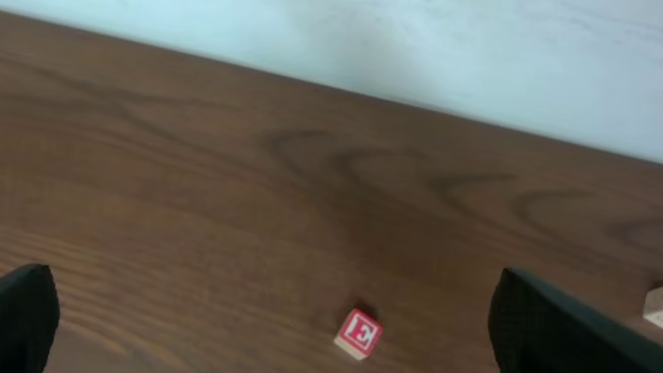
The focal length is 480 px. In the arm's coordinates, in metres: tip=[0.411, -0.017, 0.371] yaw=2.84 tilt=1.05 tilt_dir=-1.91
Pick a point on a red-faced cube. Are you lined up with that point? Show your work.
Red-faced cube: at (359, 334)
Spot straight below the gripper: below the picture
Gap right in the picture ≈ 0.105 m
Gap up in the picture ≈ 0.056 m
Picture right, in the arm's axes = (cos(yaw), sin(yaw)) = (cos(2.84), sin(2.84)) = (-0.955, 0.297)
Picture up, in the arm's axes = (-sin(yaw), cos(yaw)) = (-0.297, -0.955)
Move = gap right × picture right + gap up × picture up = 0.105 × (-0.955, 0.297) + 0.056 × (-0.297, -0.955) = (-0.117, -0.022) m
Target = tip + move = (0.411, -0.017) + (-0.117, -0.022) = (0.294, -0.039) m
Length of the move = √((-0.117)² + (-0.022)²) = 0.119 m
Lined up (within 0.02 m)? 0.119 ≥ 0.02, so no
